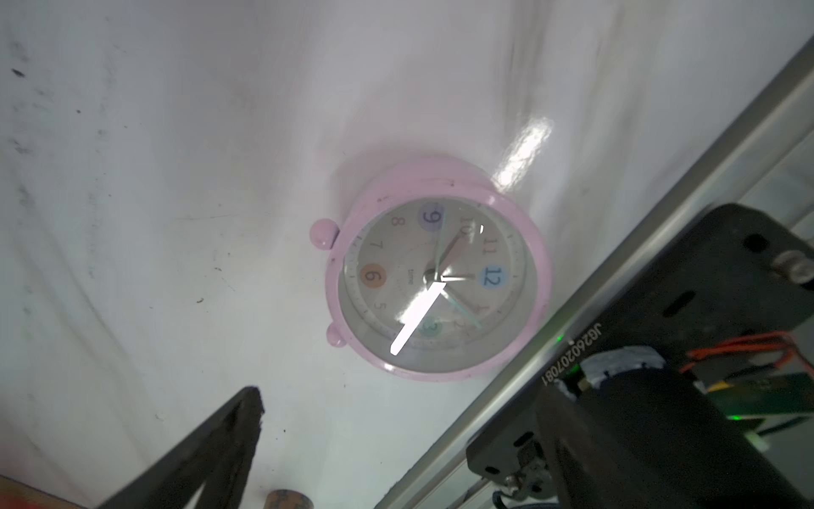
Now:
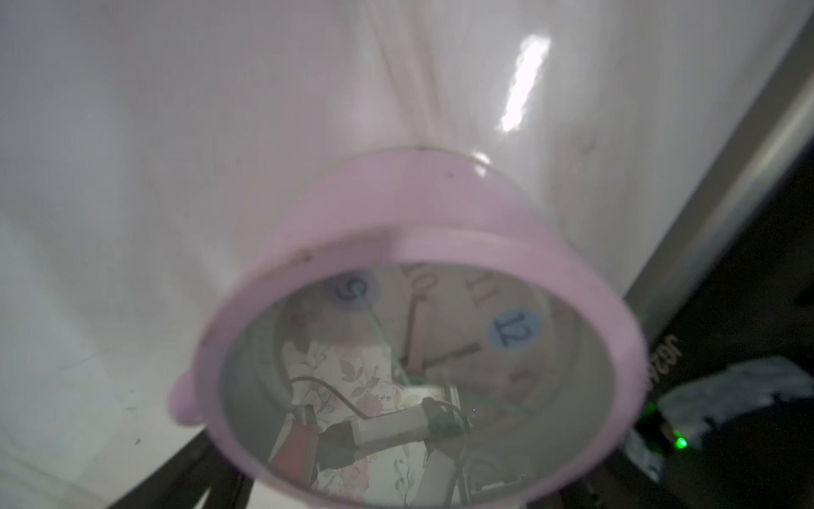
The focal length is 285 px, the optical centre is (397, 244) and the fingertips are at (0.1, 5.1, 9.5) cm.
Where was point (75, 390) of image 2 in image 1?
[182, 239]
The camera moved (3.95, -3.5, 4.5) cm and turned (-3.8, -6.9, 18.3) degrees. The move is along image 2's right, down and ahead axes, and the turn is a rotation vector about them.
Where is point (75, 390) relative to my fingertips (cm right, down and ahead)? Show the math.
Same point in image 1: (182, 239)
Lens distortion: small
With the camera's turn undone = (182, 239) rotated by (3.8, 6.9, -18.3) degrees = (237, 279)
Shift in x = 237 - 75 = 162 px
Pixels from centre = 237 - 397 = -160 px
Depth = (focal length × move right - pixels from centre × move ahead) / shift = (285 × 3.95 - (-160) × 4.5) / 162 = (1125.75 - (-720)) / 162 = 1845.75 / 162 = 11.4 cm
Right of the camera ≈ -12.9 cm
Down from the camera ≈ 5.5 cm
From the fingertips = (right, down, depth) - fingertips = (-12.9, 5.5, 11.4) - (0.1, 5.1, 9.5) = (-13.0, 0.4, 1.9) cm
Would closing now pinch that exact spot? no
